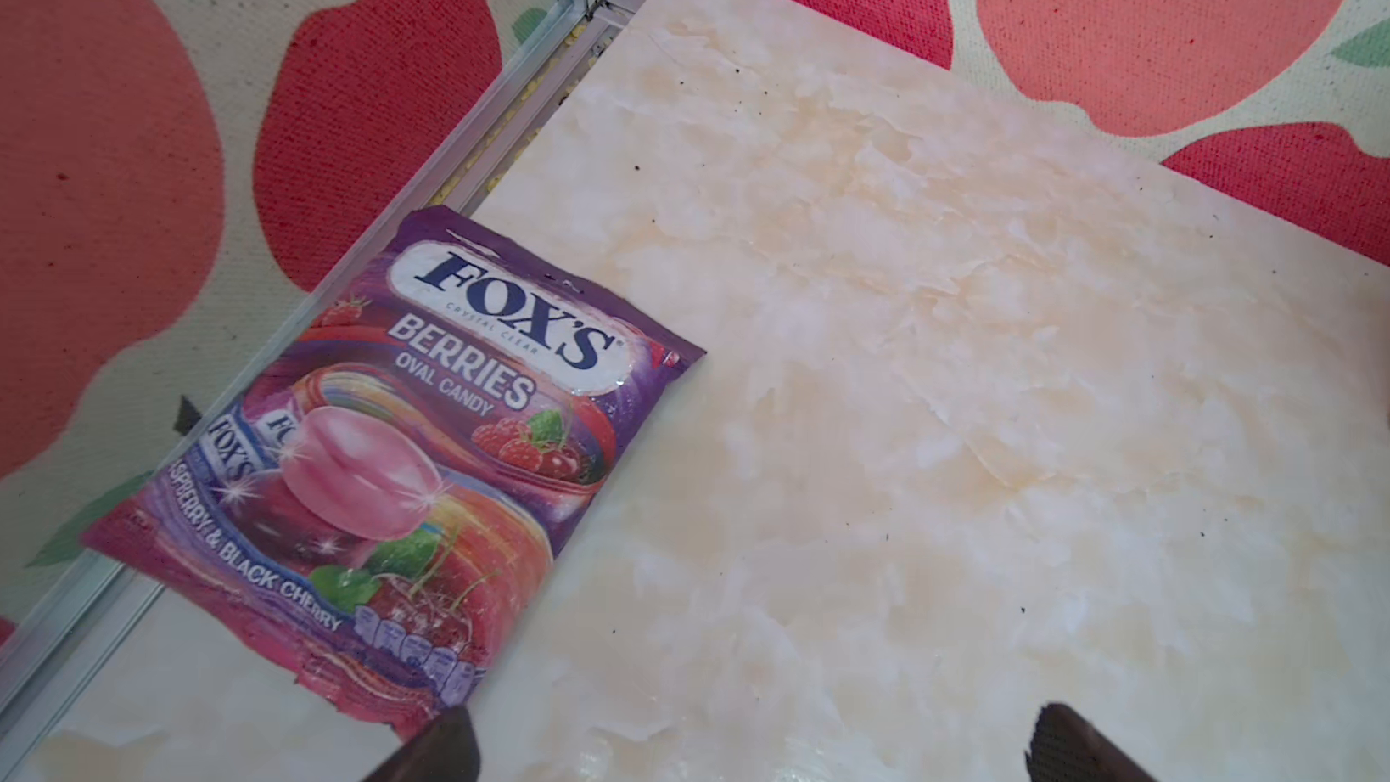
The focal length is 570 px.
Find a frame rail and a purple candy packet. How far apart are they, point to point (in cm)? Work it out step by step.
Frame rail: pixel (86, 612), depth ≈ 17.9 cm
Purple candy packet: pixel (413, 452), depth ≈ 18.4 cm
Gap in the image plane ≈ 11.0 cm
Depth gap = 18.4 - 17.9 = 0.5 cm
Straight-line distance = √(gap in the image plane² + depth gap²) = √(11.0² + 0.5²) = 11.0 cm
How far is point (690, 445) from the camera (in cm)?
23.6
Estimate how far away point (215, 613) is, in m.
0.17
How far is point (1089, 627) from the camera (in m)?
0.23
